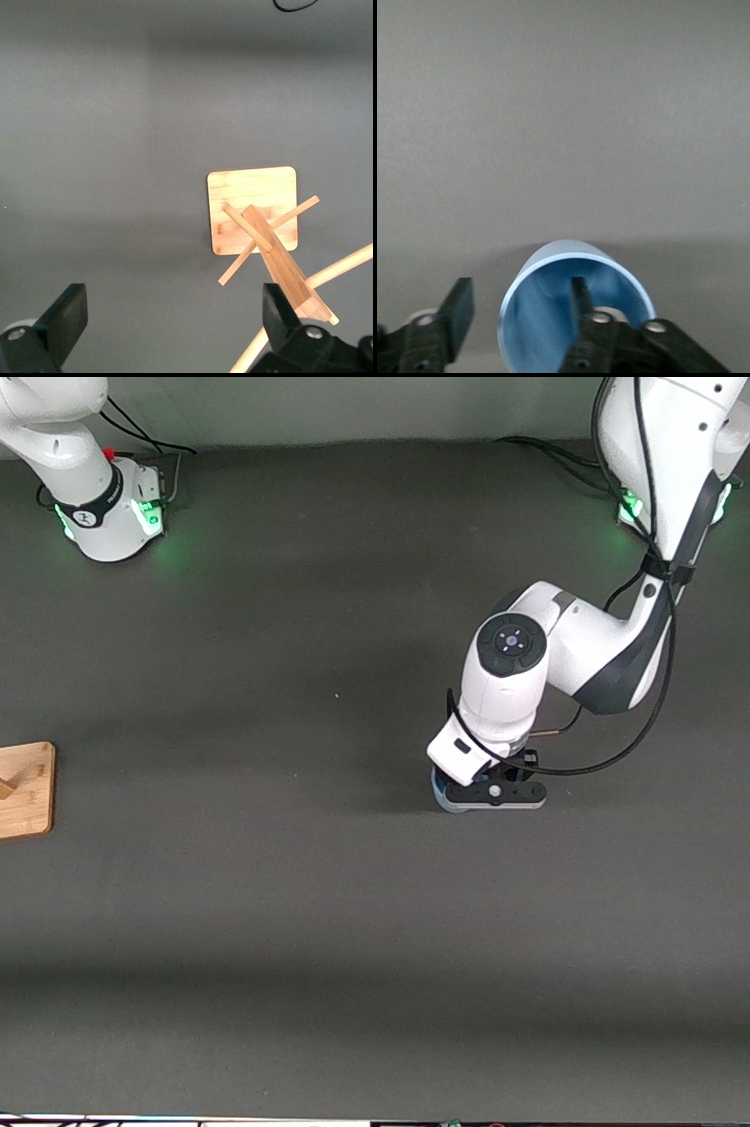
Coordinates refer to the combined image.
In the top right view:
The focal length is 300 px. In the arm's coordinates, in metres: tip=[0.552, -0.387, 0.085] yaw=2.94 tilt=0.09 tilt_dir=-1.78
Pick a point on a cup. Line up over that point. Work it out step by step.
Cup: at (538, 317)
Where the gripper would land: (525, 279)
Gap right in the picture ≈ 0.009 m
Gap up in the picture ≈ -0.020 m
Picture right, in the arm's axes = (cos(yaw), sin(yaw)) = (cos(2.94), sin(2.94)) = (-0.980, 0.200)
Picture up, in the arm's axes = (-sin(yaw), cos(yaw)) = (-0.200, -0.980)
Move = gap right · picture right + gap up · picture up = 0.009 · (-0.980, 0.200) + (-0.020) · (-0.200, -0.980) = (-0.005, 0.021) m
Target = tip + move = (0.552, -0.387) + (-0.005, 0.021) = (0.547, -0.366) m
Distance to move = √((-0.005)² + 0.021²) = 0.022 m
Already lined up (within 0.02 m)? 0.022 ≥ 0.02, so no
